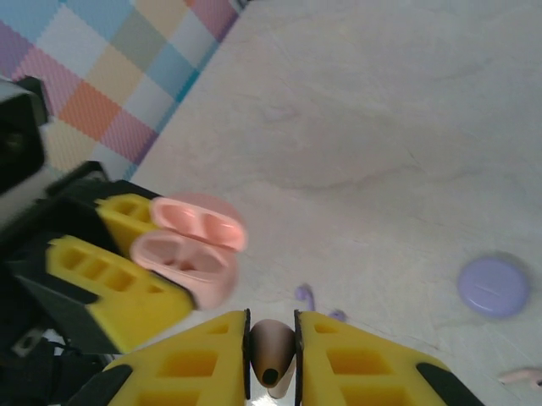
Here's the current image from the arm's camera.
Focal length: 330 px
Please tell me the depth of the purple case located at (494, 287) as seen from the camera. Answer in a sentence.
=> Seen from the camera, the purple case located at (494, 287) lies at a depth of 26.7 cm.
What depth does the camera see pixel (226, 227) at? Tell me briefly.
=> Along the camera's viewing axis, pixel (226, 227) is 14.7 cm out.
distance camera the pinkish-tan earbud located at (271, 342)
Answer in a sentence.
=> The distance between the camera and the pinkish-tan earbud located at (271, 342) comes out to 8.2 cm.
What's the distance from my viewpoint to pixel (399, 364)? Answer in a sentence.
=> Seen from the camera, pixel (399, 364) lies at a depth of 6.1 cm.
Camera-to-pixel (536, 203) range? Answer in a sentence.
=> In this image, the depth of pixel (536, 203) is roughly 29.2 cm.
